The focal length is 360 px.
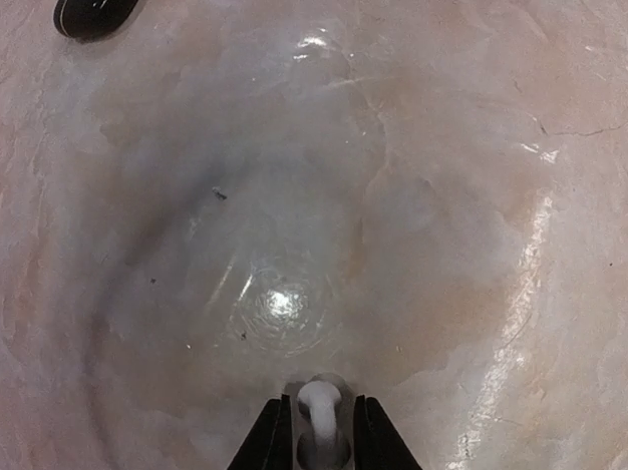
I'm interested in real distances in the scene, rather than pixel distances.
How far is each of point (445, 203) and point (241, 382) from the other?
3.35 inches

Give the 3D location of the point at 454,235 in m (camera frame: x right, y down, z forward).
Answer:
(0.043, 0.000, 0.103)

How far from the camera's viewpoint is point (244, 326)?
10.6cm

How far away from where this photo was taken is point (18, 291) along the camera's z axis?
11.8 centimetres

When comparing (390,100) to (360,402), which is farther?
(390,100)

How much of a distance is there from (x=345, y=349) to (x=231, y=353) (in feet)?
0.118

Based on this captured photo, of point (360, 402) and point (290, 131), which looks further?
point (290, 131)

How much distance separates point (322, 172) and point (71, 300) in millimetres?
107

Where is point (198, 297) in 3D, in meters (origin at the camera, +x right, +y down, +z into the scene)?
(-0.037, 0.020, 0.109)

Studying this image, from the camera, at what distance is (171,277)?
0.363 feet

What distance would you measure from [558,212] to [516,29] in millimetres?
75

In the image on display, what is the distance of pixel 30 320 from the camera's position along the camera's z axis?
0.381 feet

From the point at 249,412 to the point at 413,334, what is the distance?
5.7cm

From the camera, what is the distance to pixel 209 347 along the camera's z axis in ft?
0.350

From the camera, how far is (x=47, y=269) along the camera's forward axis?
117mm

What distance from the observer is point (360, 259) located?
0.345 feet

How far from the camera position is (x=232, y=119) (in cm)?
11.5

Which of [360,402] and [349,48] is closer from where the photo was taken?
[360,402]

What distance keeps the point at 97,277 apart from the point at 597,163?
0.189 metres

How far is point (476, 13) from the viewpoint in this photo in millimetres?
111

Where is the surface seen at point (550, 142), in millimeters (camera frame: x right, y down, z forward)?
(83, -33, 102)
